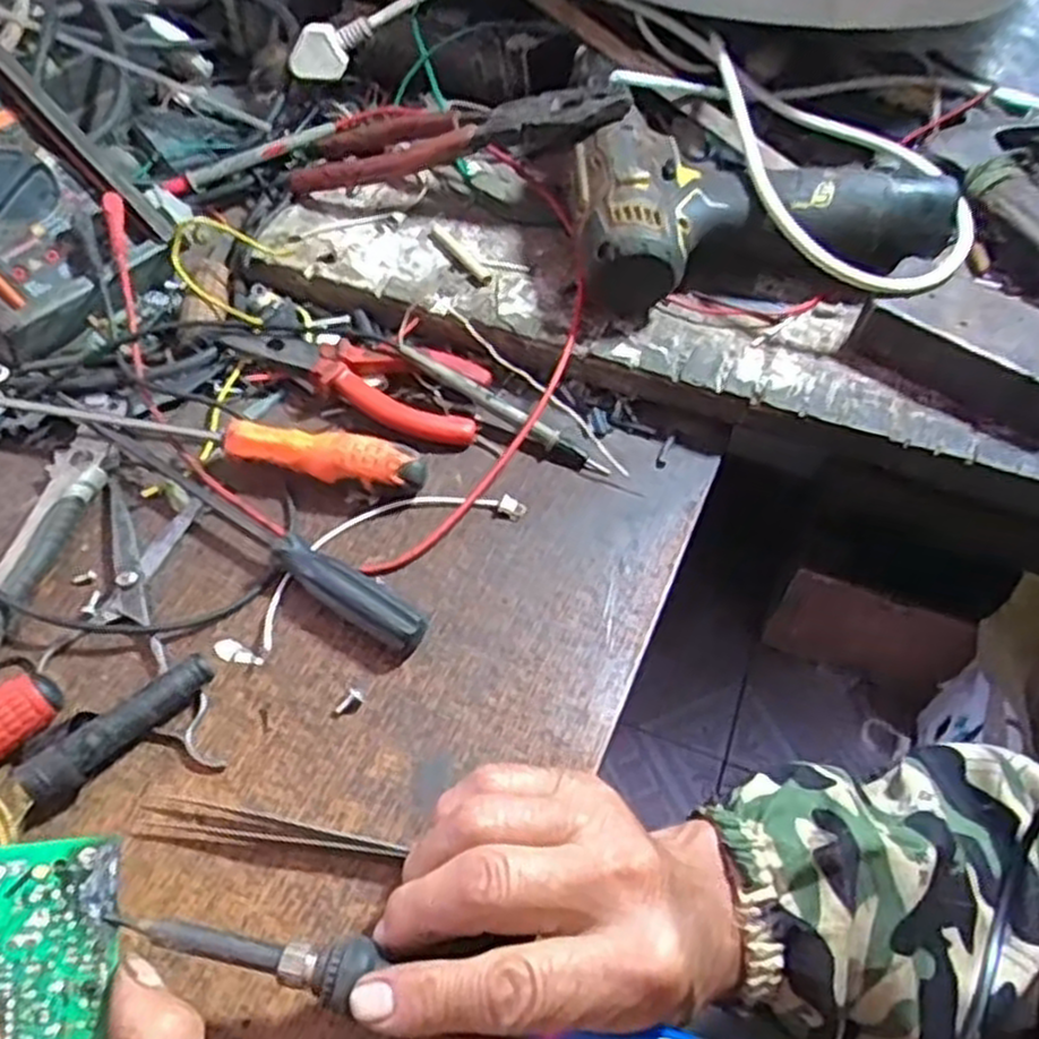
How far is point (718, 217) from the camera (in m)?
0.446
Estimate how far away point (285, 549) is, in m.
0.388
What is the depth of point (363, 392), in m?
0.443
